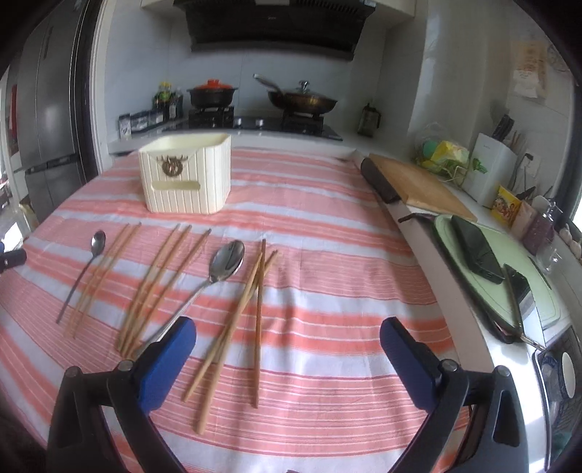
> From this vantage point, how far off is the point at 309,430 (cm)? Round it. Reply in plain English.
15 cm, roughly.
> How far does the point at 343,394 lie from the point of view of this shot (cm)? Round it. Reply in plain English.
About 18 cm from the camera.
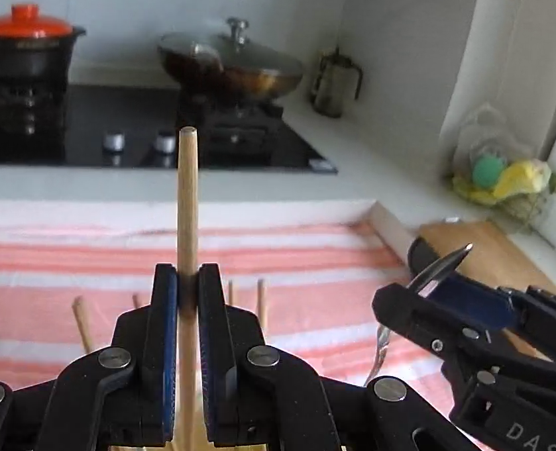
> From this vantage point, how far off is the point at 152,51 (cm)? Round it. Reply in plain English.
96 cm, roughly.
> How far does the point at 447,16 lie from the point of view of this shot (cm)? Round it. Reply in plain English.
About 79 cm from the camera.
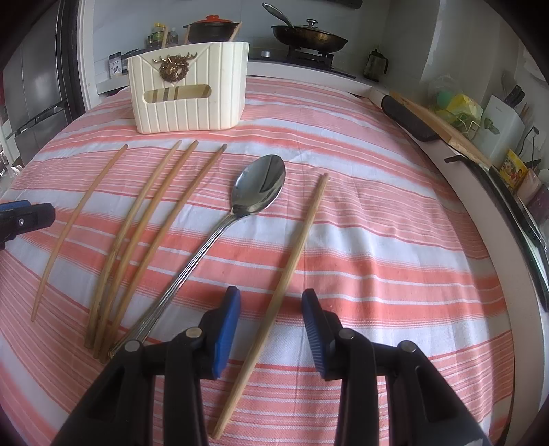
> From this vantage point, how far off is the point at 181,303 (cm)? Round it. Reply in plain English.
12 cm, roughly.
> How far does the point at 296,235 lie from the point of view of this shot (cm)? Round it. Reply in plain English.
About 16 cm from the camera.
